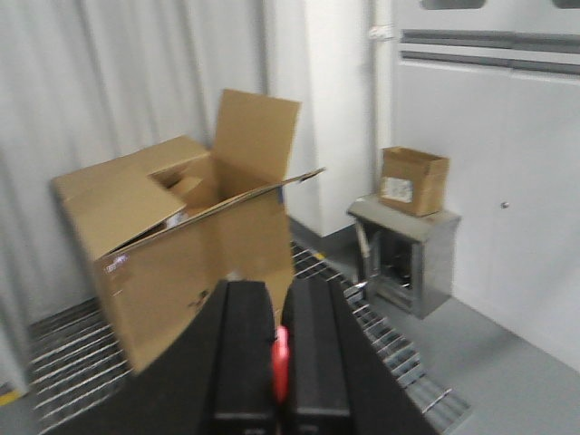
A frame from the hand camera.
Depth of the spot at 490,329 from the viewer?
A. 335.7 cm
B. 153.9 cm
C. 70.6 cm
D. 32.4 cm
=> B. 153.9 cm
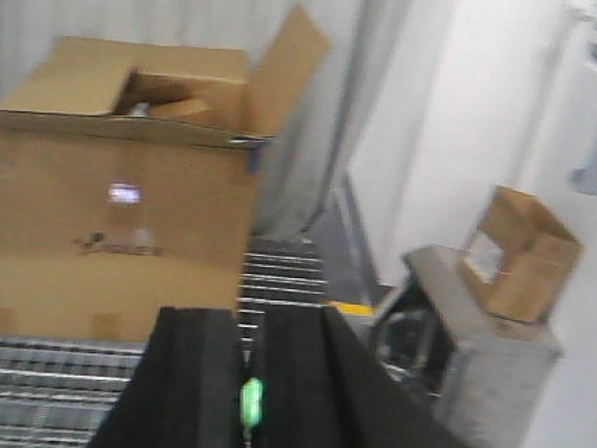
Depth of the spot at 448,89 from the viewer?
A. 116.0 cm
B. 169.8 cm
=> B. 169.8 cm
